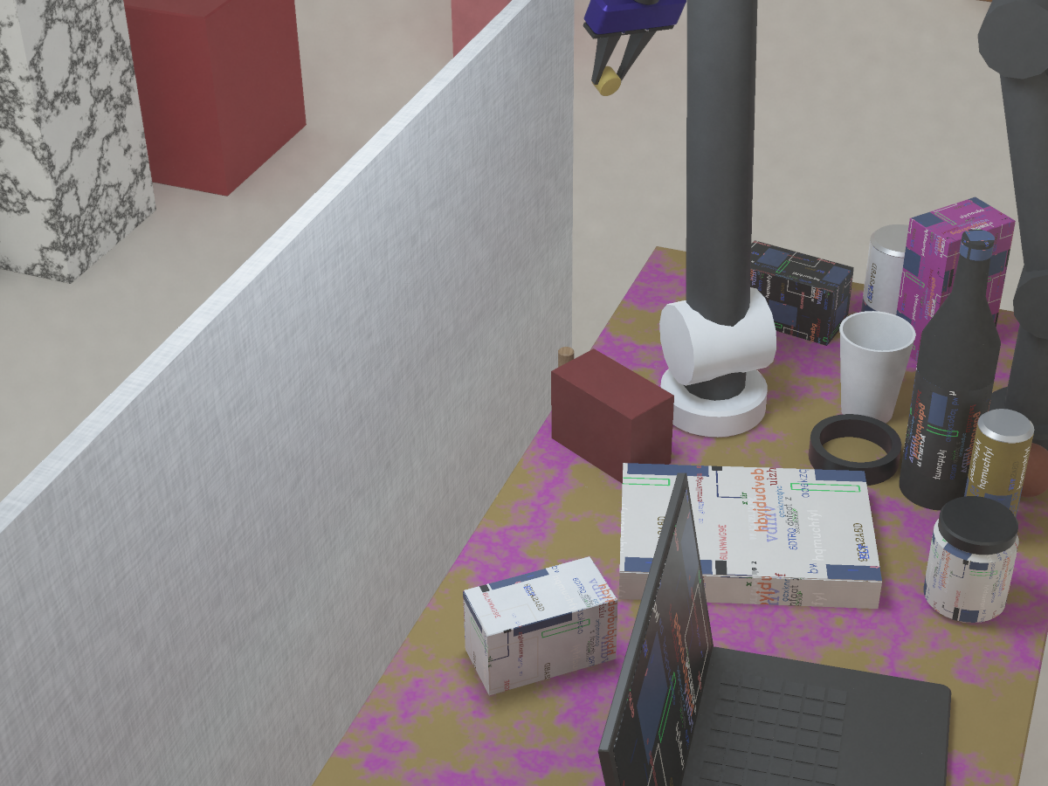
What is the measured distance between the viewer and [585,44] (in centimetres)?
431.8

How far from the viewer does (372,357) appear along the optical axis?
1651 millimetres

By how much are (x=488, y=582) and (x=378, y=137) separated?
1.457ft

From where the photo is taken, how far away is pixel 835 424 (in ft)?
5.872

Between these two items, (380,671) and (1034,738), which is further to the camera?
(1034,738)

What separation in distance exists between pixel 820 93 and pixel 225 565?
2.936m

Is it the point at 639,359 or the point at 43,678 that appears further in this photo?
the point at 639,359

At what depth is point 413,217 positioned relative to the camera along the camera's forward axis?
167.7cm

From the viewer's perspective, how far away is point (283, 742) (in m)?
1.638

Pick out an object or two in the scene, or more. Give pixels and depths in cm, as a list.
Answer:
- box (802, 291): 192.9 cm

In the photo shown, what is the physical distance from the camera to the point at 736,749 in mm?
1421

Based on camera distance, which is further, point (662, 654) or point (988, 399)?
point (988, 399)

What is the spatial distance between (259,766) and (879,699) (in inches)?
23.27

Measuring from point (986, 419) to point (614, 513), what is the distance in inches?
15.01

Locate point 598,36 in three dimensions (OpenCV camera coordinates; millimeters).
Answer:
(84, -400, 1858)

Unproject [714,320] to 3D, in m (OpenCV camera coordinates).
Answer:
(0.201, -0.077, 1.748)

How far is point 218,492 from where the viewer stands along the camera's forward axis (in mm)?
1401

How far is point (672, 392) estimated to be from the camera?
1.816 metres
